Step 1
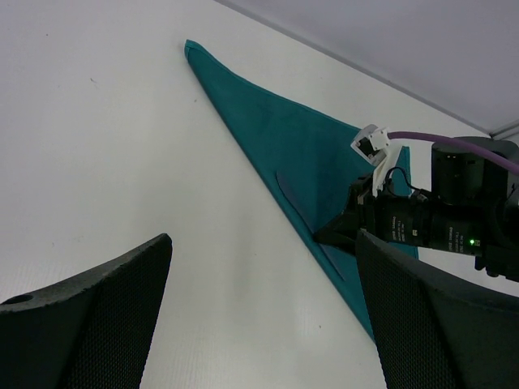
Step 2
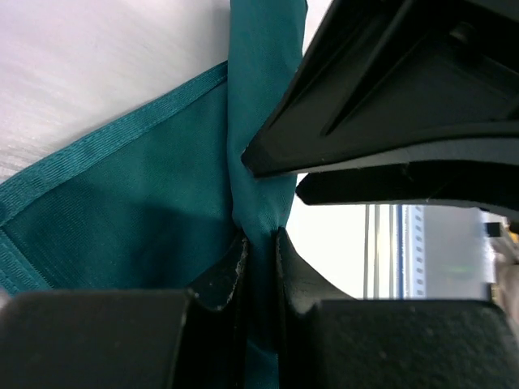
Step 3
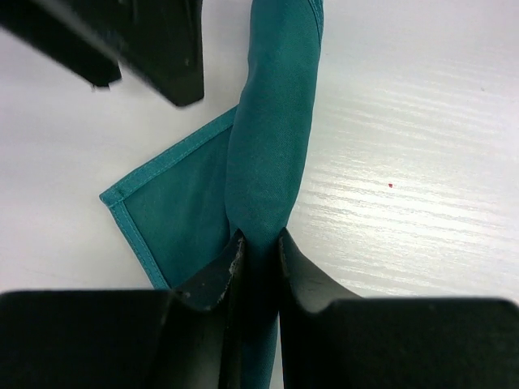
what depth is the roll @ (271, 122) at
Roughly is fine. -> approximately 14 centimeters
